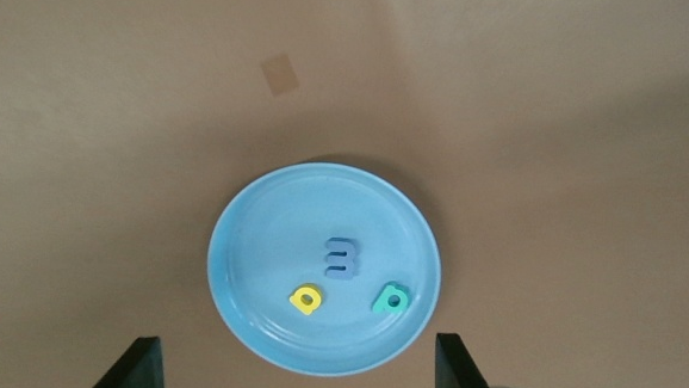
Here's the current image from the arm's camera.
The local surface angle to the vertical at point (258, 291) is 80°.
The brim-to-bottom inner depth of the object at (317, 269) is 0.7 inches.
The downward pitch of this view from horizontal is 72°.
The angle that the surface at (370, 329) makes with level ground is 20°.
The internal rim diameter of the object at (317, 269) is 7.4 inches.
